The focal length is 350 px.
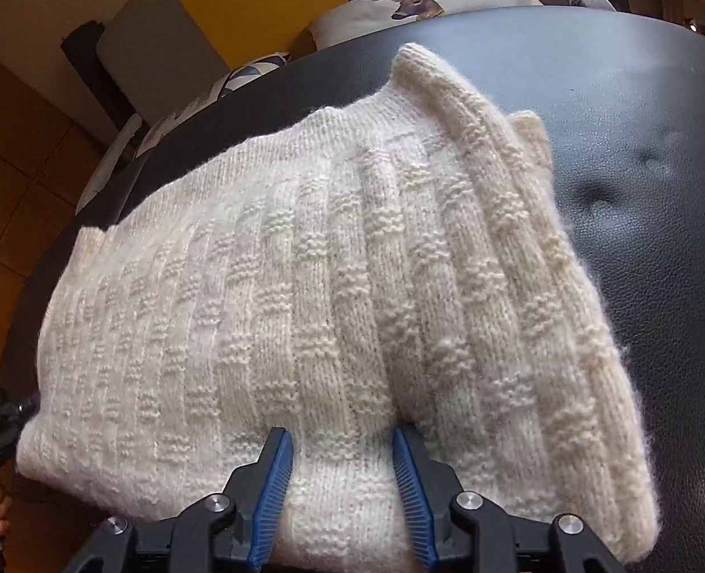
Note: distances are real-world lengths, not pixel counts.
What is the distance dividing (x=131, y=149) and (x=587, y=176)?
1177 millimetres

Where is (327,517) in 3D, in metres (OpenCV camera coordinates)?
(-0.008, 0.070, 0.090)

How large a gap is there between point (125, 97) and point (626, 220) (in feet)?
4.433

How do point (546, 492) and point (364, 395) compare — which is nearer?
point (546, 492)

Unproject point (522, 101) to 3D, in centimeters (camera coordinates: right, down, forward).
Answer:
(9.5, -10.9, 16.2)

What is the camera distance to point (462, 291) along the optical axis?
0.102 meters

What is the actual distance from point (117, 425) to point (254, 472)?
10.2cm

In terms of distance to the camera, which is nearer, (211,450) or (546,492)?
(546,492)

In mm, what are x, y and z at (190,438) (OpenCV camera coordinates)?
(-64, 58, 117)

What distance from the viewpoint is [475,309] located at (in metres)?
0.098

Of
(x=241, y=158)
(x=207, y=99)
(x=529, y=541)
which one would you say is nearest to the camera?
(x=529, y=541)

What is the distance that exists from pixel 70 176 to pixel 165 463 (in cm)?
163.4

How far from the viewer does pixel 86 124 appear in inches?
45.68

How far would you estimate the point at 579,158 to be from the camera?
5.14 inches

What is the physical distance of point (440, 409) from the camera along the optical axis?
0.320 ft

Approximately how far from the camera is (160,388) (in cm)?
13.2

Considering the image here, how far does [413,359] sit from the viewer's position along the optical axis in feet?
0.344

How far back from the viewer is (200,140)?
31.8 centimetres

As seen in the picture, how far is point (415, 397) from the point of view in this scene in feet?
0.336

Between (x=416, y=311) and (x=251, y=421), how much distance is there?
0.068 m

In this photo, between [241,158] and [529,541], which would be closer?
[529,541]

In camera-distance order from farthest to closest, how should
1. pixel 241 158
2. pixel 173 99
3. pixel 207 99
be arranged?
pixel 173 99 > pixel 207 99 > pixel 241 158
